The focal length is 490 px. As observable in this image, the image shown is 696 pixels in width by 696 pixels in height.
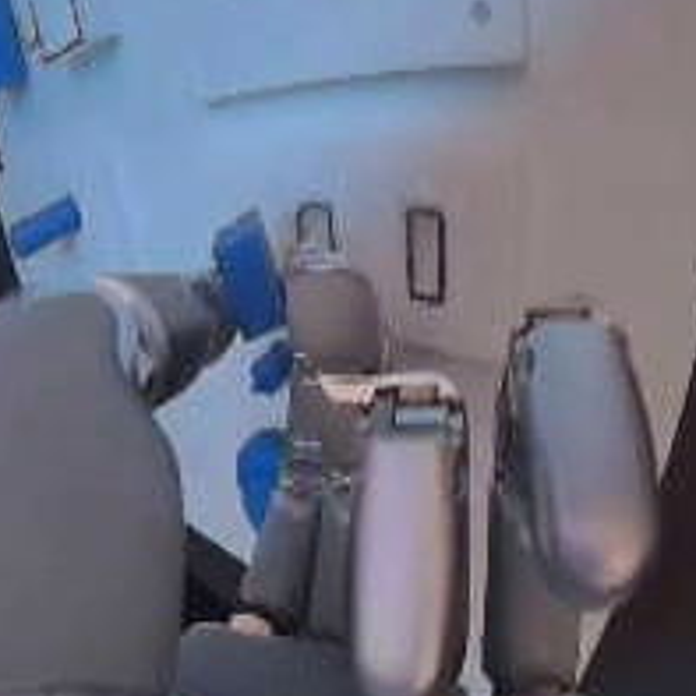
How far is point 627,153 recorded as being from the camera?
4.15 inches

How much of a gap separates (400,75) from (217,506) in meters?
0.23

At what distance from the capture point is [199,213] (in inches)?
7.18

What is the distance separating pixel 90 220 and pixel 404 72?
18.6 cm

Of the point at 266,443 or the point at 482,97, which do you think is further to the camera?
the point at 266,443

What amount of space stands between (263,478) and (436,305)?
10.7 cm

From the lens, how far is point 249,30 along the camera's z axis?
0.13 meters

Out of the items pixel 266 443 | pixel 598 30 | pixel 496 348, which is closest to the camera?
pixel 598 30

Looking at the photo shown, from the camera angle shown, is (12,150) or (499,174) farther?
(12,150)

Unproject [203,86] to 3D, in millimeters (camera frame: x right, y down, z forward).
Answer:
(-48, -75, 153)

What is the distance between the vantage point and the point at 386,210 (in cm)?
14.0

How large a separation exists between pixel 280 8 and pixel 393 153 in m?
0.05

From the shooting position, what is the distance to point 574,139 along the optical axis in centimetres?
11.0

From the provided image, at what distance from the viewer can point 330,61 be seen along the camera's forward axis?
127 millimetres

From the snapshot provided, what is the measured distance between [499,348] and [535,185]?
3.9 cm

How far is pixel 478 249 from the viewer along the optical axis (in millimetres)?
132

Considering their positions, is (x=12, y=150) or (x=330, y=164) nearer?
(x=330, y=164)

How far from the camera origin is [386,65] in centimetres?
12.0

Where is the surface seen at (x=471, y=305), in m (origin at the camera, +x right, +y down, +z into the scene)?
(0.036, -0.010, 0.139)

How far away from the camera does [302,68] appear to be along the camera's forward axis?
132mm

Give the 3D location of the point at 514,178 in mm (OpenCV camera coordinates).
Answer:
(44, -35, 121)

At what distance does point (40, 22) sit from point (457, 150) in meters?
0.18

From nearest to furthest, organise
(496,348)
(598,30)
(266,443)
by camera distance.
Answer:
(598,30)
(496,348)
(266,443)
